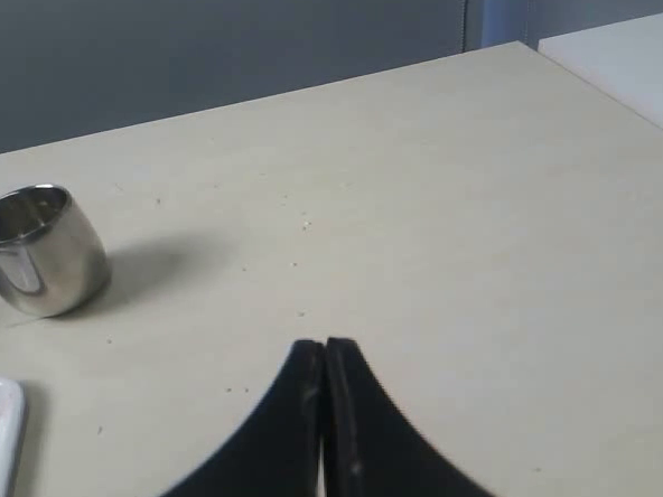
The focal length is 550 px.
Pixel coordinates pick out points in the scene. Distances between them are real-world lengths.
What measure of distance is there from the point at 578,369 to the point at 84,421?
277mm

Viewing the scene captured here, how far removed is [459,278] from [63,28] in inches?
26.64

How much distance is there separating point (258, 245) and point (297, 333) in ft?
0.322

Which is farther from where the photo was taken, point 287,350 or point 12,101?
point 12,101

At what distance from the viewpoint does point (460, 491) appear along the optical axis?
2.62 inches

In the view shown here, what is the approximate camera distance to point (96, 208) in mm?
500

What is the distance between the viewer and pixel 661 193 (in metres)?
0.392

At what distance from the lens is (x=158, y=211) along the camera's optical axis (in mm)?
482

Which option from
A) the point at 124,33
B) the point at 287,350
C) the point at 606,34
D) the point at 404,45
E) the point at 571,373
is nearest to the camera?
the point at 571,373

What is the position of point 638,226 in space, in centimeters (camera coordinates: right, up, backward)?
(20.5, 1.5, -37.2)

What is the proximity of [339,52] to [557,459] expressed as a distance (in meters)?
0.745

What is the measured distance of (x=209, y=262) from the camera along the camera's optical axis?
0.418 meters

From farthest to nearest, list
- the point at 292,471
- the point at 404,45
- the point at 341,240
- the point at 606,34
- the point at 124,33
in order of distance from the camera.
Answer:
the point at 404,45 > the point at 124,33 > the point at 606,34 > the point at 341,240 > the point at 292,471

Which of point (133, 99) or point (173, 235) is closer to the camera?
point (173, 235)

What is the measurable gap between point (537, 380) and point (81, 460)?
0.817 ft

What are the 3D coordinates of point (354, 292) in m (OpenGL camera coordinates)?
(0.015, -0.029, -0.369)

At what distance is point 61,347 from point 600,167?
0.411m

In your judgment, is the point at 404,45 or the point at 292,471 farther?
the point at 404,45

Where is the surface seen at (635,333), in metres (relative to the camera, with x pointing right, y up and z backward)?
(0.168, -0.047, -0.311)

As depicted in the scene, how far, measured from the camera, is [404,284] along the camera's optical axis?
14.46 inches

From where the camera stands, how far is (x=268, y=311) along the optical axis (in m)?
0.369

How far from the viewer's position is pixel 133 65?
80.5cm

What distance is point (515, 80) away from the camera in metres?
0.560
